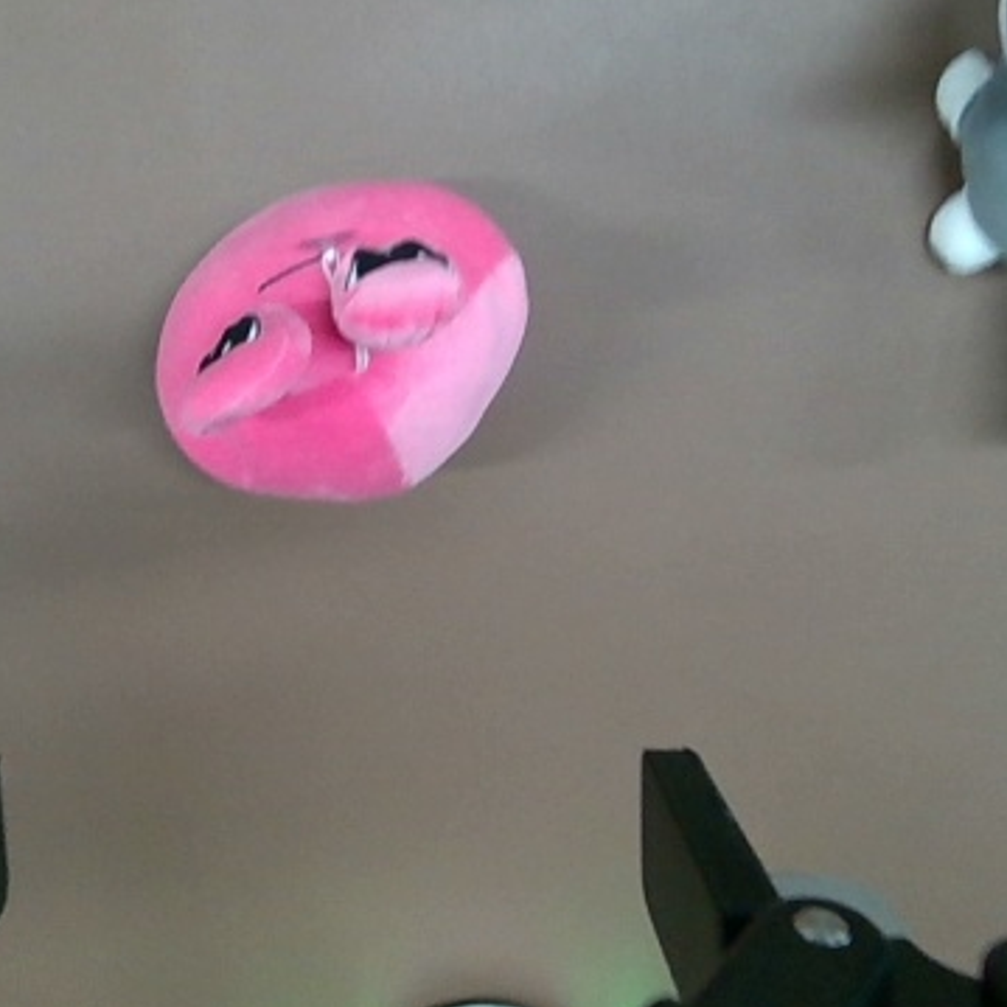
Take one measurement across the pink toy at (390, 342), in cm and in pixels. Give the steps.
True size: about 17.7 cm
Opposite edges: (158, 342), (520, 342)
Apparent size = 520 - 158 = 362 px
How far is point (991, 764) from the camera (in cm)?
64.9
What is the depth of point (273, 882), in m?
0.685
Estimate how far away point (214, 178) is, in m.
0.593
